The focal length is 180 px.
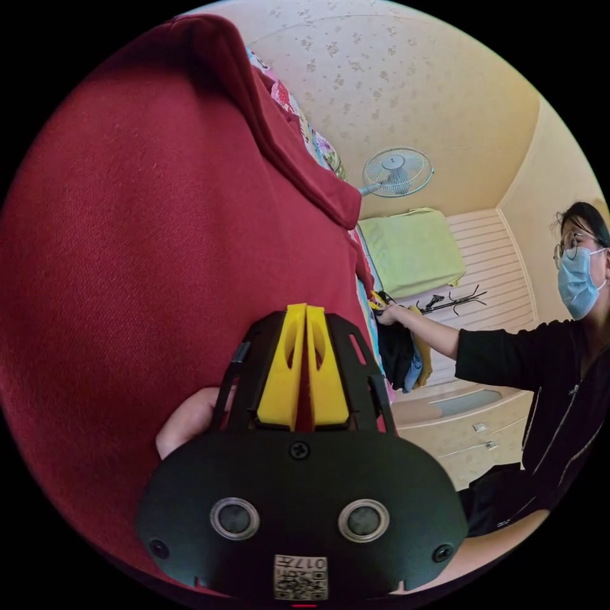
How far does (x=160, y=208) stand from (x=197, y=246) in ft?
0.09

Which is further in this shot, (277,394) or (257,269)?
(257,269)

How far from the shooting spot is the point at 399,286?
182.5cm

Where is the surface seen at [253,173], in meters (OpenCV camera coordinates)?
(-0.047, -0.121, 0.125)

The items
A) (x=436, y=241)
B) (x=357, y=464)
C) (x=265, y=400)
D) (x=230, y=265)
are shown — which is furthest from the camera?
(x=436, y=241)

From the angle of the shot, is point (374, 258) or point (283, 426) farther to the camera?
point (374, 258)

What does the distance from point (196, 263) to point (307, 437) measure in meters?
0.09

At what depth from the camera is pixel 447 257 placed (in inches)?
64.65

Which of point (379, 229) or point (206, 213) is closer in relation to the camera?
point (206, 213)

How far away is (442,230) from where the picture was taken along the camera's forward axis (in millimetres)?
1671

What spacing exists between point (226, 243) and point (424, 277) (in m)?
2.14

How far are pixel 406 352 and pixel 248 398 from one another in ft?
2.20

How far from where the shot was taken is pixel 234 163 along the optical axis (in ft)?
0.35

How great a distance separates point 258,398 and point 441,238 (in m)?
2.45

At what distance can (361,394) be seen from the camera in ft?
0.23

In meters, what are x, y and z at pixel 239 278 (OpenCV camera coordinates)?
(-0.044, -0.022, 0.111)

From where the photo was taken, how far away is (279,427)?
60 millimetres

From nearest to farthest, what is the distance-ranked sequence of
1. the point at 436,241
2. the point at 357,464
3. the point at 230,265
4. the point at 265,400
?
the point at 357,464 → the point at 265,400 → the point at 230,265 → the point at 436,241

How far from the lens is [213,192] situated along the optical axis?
91 millimetres

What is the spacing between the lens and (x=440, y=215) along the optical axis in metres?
1.69

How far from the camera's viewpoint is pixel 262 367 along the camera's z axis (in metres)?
0.08

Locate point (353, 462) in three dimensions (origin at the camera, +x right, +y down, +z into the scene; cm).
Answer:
(1.4, 4.6, 4.2)

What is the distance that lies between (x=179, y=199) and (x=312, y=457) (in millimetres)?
127
